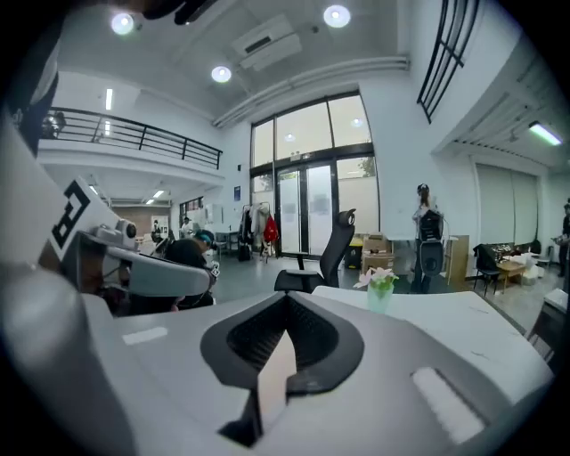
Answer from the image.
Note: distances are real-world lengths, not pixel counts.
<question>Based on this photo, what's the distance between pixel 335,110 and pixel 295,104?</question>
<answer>Best guess: 1.20 m.</answer>
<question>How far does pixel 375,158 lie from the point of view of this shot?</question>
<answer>That's 2.37 m.</answer>
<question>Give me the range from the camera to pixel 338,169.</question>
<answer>Depth: 2.81 m.</answer>
